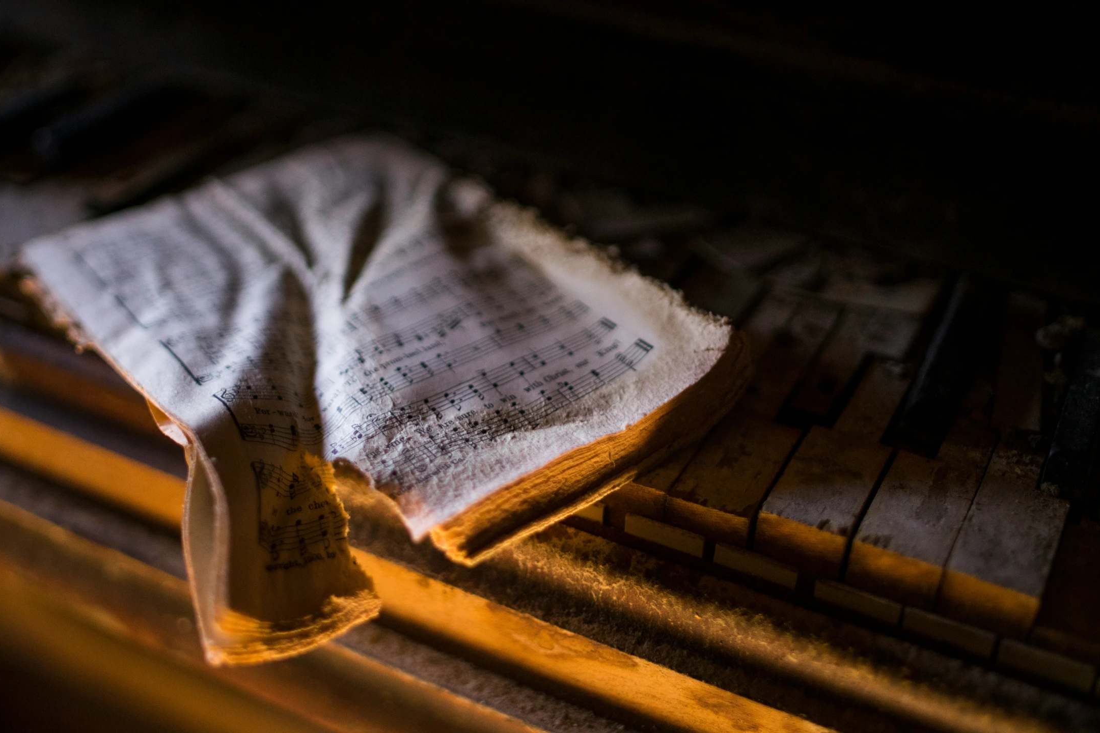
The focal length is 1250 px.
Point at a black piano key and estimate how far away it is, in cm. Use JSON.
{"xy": [944, 370], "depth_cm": 44.0}
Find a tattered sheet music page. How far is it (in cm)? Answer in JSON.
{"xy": [374, 371], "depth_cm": 42.5}
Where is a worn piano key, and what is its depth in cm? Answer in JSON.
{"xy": [750, 426], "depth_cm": 42.5}
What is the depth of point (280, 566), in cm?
38.3
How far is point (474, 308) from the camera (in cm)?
46.1
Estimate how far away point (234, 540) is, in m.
0.375
